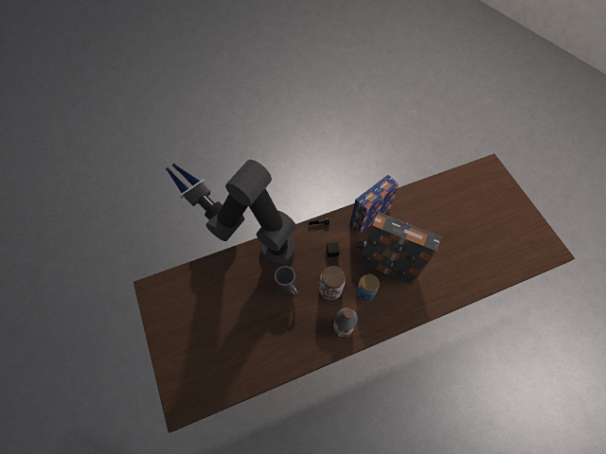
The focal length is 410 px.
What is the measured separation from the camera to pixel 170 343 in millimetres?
1390

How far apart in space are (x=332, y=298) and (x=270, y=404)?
0.82 meters

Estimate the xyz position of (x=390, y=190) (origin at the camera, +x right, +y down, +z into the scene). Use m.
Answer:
(0.309, -0.129, 1.454)

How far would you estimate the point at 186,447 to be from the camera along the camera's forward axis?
186.8 cm

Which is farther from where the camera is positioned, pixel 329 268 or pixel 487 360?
pixel 487 360

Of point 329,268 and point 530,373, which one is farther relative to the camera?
point 530,373

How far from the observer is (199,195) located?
149.6 centimetres

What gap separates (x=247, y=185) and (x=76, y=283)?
154.9 centimetres

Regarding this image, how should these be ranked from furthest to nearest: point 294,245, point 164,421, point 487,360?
point 487,360 → point 164,421 → point 294,245

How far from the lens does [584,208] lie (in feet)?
8.10

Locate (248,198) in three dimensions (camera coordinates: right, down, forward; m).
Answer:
(-0.157, -0.083, 1.184)

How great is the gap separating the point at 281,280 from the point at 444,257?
616 millimetres

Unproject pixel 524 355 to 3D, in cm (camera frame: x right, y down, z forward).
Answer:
(111.3, 64.6, 207.1)

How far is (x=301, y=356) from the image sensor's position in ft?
4.51

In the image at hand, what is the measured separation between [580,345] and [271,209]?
6.026 feet

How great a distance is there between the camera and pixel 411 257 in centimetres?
132.5

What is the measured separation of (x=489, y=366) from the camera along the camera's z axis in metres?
2.04

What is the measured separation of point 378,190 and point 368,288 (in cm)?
34.8

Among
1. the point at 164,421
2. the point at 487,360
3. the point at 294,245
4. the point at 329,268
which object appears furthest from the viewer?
the point at 487,360

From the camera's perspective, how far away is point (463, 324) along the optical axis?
213.8 centimetres

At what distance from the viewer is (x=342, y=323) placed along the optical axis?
1.28 meters

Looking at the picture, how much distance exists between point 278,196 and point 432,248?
138.6cm
